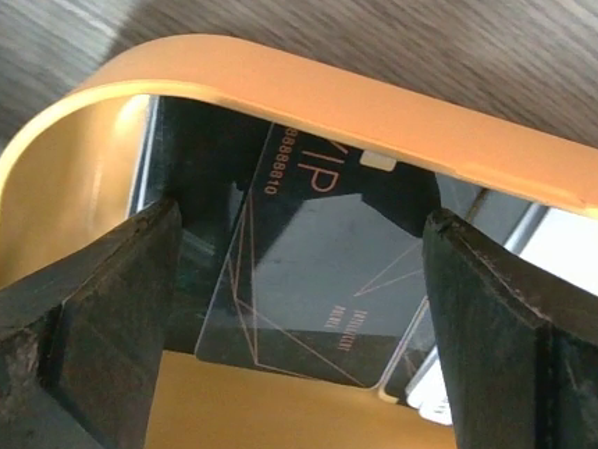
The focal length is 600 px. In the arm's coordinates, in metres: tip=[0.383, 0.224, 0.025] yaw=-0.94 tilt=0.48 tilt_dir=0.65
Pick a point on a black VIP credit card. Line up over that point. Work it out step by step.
Black VIP credit card: at (320, 288)
Spot straight below the gripper: (299, 219)
Error right in the picture ~ 0.006 m
Error up in the picture ~ -0.023 m
Picture right, in the arm's axes = (cos(yaw), sin(yaw)) = (cos(-0.94), sin(-0.94)) = (0.590, -0.808)
Picture up, in the arm's axes = (-sin(yaw), cos(yaw)) = (0.808, 0.590)
Move = error right * picture right + error up * picture up = 0.006 * (0.590, -0.808) + (-0.023) * (0.808, 0.590) = (-0.015, -0.018) m
Target = tip + move = (0.383, 0.224) + (-0.015, -0.018) = (0.368, 0.206) m
Distance to move = sqrt((-0.015)**2 + (-0.018)**2) = 0.023 m
Lined up to begin with (within 0.02 m)? 0.023 >= 0.02, so no
